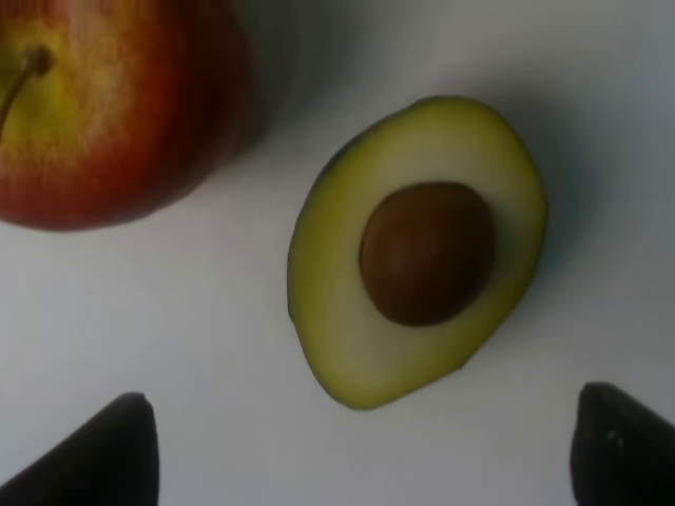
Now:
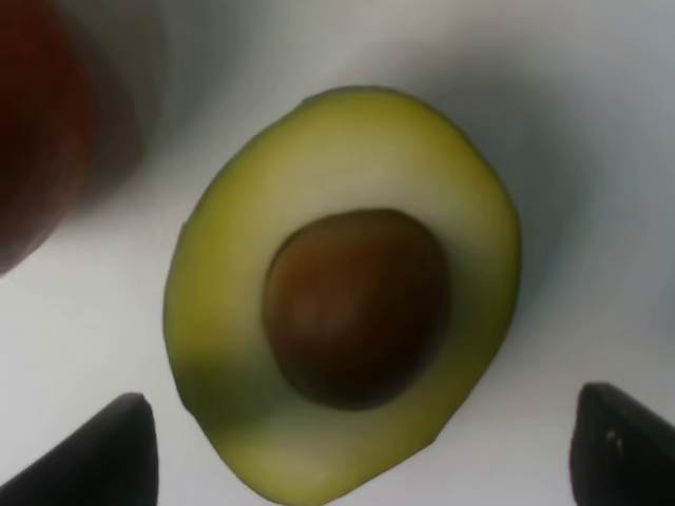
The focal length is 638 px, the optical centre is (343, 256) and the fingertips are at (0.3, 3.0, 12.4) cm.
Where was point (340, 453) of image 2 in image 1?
[394, 364]
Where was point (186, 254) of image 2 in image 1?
[315, 201]
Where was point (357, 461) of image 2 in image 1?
[405, 373]
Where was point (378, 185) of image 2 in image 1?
[456, 166]
